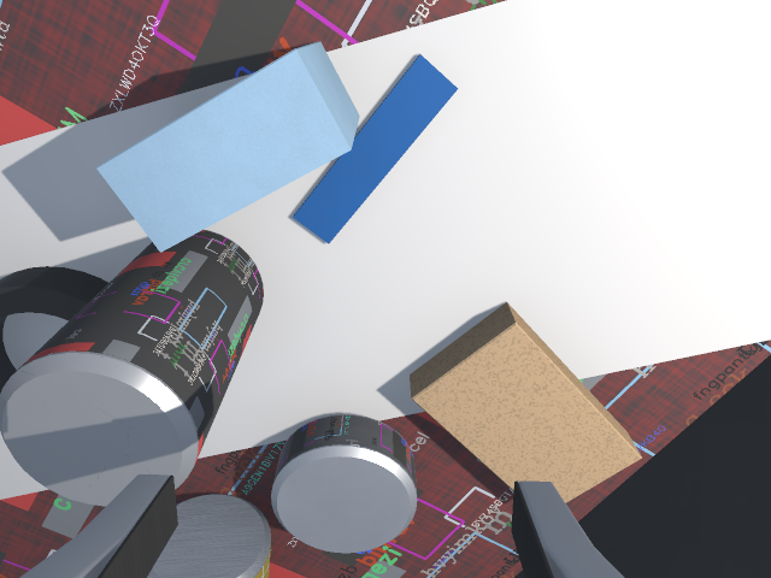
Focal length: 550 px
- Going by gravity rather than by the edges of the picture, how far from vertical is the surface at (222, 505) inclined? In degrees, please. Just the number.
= 0
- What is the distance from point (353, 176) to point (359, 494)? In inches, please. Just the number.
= 7
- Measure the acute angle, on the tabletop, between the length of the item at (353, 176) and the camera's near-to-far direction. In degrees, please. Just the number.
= 40
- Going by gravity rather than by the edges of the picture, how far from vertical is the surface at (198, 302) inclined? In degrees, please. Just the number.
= 0
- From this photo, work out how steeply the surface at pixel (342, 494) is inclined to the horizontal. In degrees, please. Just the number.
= 0
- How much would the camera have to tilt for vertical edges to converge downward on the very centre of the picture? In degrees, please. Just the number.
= 26
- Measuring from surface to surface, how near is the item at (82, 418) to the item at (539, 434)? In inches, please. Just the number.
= 4
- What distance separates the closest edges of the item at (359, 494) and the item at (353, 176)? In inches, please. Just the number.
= 4
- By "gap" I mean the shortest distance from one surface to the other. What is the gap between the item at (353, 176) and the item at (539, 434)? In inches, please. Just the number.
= 4
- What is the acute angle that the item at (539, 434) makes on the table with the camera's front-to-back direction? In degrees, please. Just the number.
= 42
